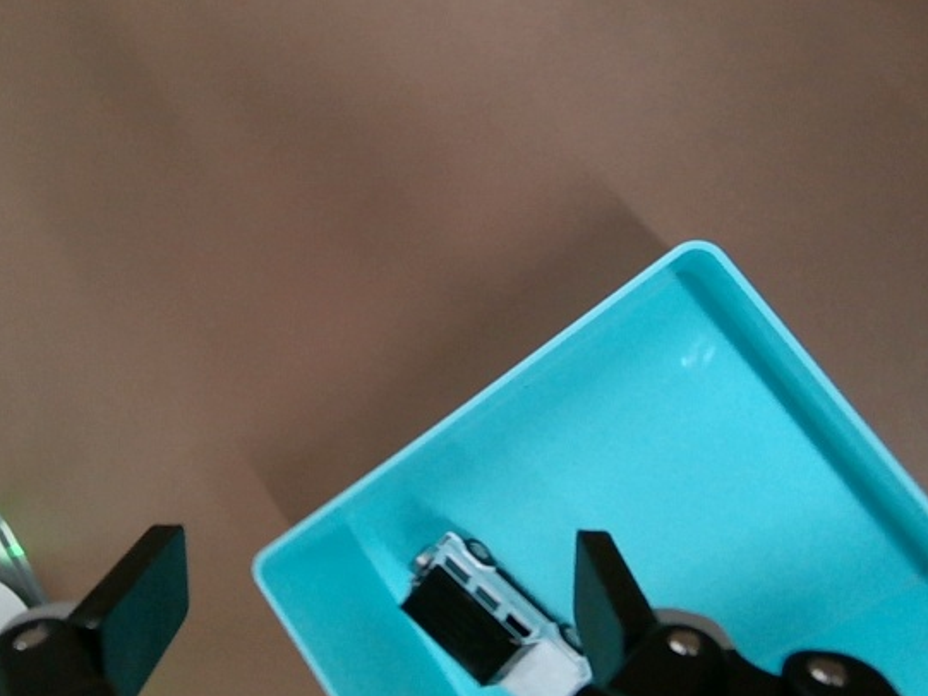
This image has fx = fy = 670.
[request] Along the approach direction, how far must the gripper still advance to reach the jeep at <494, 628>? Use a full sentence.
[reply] Looking down the gripper's axis, the fingertips are behind the jeep at <494, 628> by 22.4 cm.
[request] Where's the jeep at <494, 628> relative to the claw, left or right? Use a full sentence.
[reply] The jeep at <494, 628> lies to the gripper's right.
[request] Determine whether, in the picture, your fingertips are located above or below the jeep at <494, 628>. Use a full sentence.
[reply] In the picture, the fingertips are above the jeep at <494, 628>.
